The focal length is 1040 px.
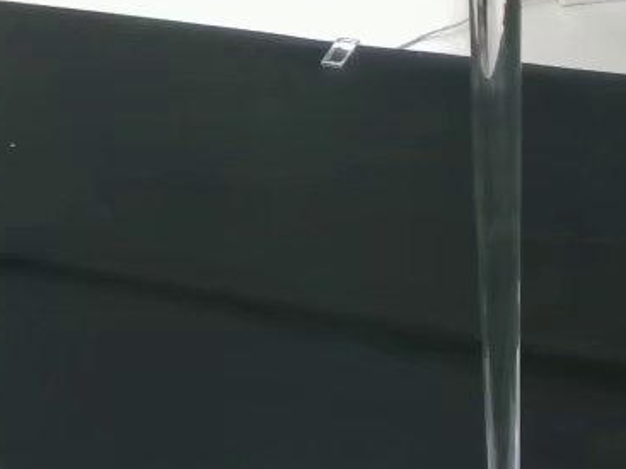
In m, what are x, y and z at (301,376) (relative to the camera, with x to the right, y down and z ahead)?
(-0.007, 0.078, 0.569)

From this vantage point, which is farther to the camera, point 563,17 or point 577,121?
point 563,17

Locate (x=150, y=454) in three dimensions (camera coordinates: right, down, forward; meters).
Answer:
(-0.083, 0.113, 0.528)

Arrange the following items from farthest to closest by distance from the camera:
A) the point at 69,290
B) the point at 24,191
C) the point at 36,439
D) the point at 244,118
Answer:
the point at 244,118
the point at 24,191
the point at 69,290
the point at 36,439

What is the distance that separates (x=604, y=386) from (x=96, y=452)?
0.887 ft

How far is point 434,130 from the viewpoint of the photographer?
2.538 feet

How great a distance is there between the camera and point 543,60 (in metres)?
2.491

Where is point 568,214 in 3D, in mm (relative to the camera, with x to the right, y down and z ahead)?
(167, -13, 681)

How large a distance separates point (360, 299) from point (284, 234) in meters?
0.083

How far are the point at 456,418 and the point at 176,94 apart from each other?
15.83 inches

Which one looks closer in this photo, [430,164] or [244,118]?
[430,164]

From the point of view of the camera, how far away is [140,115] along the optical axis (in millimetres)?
807

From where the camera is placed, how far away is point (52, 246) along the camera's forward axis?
676 mm

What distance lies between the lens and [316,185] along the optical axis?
2.367 ft

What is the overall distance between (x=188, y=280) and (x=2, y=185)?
17.9 cm

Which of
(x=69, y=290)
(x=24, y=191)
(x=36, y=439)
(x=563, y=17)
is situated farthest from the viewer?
(x=563, y=17)

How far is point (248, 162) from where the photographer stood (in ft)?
2.452

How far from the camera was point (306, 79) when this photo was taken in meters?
0.845

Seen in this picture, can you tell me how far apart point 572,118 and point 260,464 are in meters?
0.396

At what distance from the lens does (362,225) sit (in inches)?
26.80

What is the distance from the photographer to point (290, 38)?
2.976ft

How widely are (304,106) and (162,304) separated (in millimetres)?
247
